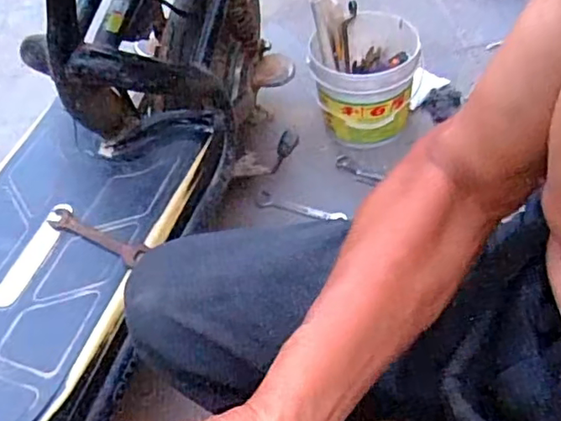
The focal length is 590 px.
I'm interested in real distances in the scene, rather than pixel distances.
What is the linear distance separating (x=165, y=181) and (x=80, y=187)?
0.348 feet

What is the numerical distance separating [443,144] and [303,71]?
2.313ft

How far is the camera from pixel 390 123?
1121mm

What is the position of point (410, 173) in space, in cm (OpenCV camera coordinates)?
(8.8, -2.5, 39.2)

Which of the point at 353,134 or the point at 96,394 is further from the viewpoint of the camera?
the point at 353,134

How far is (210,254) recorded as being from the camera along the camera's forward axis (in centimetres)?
48.9

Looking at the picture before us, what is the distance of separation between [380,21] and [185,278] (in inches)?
33.77

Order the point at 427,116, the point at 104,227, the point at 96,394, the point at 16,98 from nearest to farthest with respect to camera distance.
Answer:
the point at 96,394
the point at 104,227
the point at 427,116
the point at 16,98

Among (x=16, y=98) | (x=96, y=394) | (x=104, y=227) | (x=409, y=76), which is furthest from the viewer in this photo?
(x=16, y=98)

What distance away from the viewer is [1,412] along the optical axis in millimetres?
581

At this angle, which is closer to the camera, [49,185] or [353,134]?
[49,185]

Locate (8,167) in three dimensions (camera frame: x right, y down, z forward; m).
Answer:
(-0.345, -0.055, 0.751)

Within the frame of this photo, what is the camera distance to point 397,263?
14.37 inches

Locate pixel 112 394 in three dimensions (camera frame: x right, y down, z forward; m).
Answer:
(-0.186, 0.204, 0.661)

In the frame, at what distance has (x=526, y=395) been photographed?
0.401 m

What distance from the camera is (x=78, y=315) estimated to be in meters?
0.645

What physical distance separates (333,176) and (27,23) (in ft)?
4.419

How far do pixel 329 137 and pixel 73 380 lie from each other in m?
0.678

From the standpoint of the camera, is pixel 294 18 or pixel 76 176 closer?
pixel 76 176

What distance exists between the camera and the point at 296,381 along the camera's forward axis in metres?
0.318

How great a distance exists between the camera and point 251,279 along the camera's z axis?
0.476 m

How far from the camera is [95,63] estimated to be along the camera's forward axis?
0.618 metres

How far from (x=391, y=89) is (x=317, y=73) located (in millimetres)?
138
